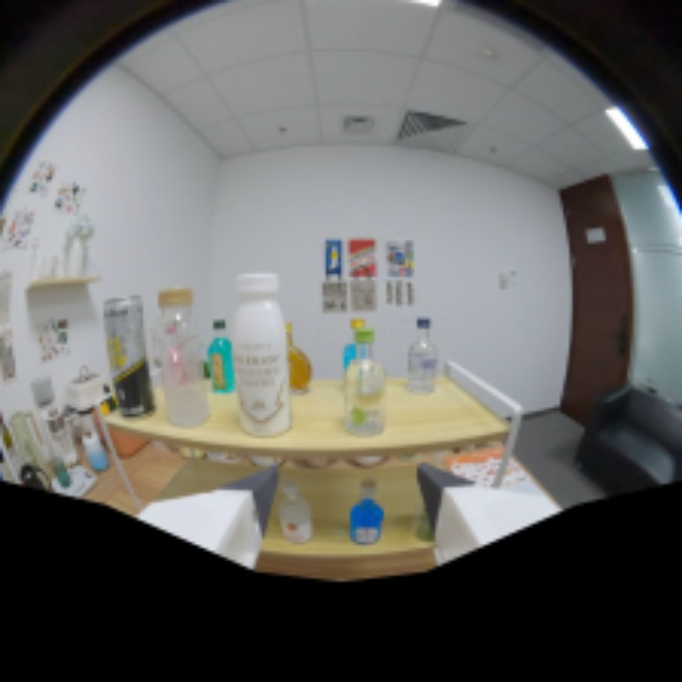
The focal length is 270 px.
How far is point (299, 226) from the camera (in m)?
1.94
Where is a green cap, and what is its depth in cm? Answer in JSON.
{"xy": [366, 336], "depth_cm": 23.2}
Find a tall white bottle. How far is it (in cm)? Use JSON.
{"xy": [260, 336], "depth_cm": 22.0}
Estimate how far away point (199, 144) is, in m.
1.39
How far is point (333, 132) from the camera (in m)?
1.63
